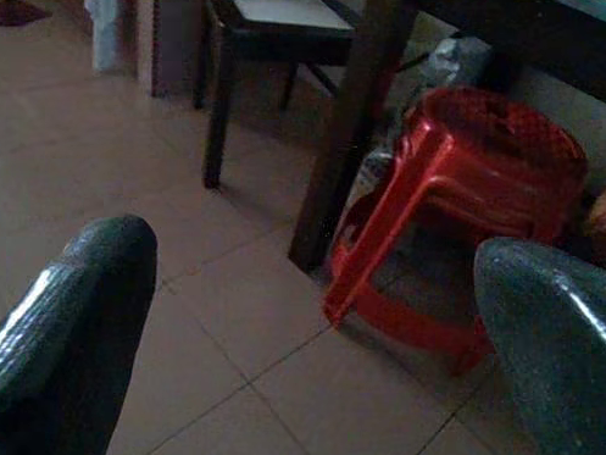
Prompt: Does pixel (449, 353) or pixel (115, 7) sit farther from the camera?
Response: Pixel (115, 7).

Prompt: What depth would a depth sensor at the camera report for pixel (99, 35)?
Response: Around 1.485 metres.

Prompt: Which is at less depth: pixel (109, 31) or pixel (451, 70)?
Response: Pixel (451, 70).

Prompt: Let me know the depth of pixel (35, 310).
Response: Around 0.066 metres.

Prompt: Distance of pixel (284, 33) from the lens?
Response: Around 1.039 metres.

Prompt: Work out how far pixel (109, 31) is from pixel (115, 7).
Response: Around 0.079 metres.

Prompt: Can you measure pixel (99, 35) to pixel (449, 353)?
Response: Around 1.328 metres.

